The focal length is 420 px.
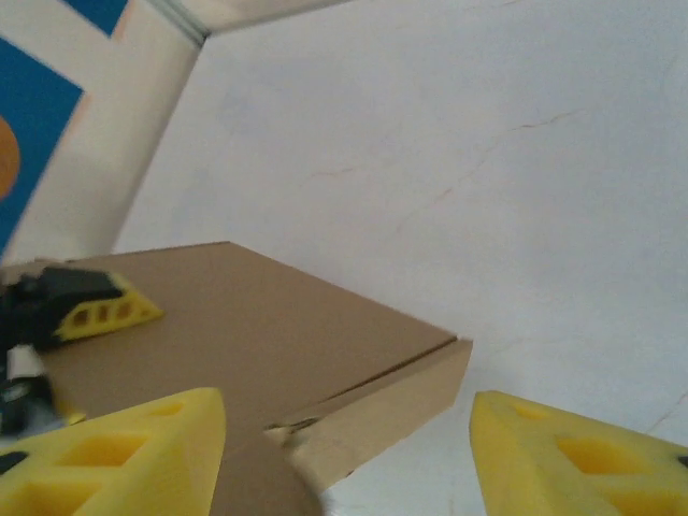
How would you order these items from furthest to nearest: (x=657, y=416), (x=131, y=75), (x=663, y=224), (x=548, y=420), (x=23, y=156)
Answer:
(x=131, y=75)
(x=23, y=156)
(x=663, y=224)
(x=657, y=416)
(x=548, y=420)

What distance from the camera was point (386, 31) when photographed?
1.869 feet

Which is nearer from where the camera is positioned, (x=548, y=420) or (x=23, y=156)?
(x=548, y=420)

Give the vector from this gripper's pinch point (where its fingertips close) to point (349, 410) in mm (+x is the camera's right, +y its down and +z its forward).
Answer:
(2, 37, 101)

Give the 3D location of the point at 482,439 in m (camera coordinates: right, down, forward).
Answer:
(0.029, 0.038, 0.087)

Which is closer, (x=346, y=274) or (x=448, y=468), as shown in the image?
(x=448, y=468)

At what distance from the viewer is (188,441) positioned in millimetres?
75

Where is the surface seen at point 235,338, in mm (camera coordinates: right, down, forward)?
(-62, 47, 247)

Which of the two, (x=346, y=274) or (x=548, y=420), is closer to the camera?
(x=548, y=420)

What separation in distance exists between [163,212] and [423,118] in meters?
0.46

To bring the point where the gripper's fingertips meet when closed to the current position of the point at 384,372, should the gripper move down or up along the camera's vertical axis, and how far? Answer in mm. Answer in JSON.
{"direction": "down", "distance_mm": 27}

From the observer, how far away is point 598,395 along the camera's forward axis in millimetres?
312

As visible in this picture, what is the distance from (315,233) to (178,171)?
35.0 cm

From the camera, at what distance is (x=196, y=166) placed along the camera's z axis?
70.3 cm

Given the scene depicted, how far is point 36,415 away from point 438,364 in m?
0.19

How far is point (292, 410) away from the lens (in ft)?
0.61

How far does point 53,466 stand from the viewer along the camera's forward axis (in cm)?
6.1

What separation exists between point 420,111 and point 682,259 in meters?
0.30

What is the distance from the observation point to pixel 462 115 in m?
0.46

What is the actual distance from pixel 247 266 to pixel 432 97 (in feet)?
0.96

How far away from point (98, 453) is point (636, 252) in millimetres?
379

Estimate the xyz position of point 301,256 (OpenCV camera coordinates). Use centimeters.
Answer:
(-4.9, -0.2, 51.2)

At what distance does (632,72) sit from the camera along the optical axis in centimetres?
37.9

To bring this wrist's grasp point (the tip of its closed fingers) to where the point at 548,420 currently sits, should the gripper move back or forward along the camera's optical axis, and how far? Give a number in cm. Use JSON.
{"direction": "back", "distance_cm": 1.9}

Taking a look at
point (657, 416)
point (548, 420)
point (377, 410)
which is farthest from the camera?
point (657, 416)

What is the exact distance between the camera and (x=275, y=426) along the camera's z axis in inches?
6.86

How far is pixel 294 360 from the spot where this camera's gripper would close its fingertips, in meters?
0.14
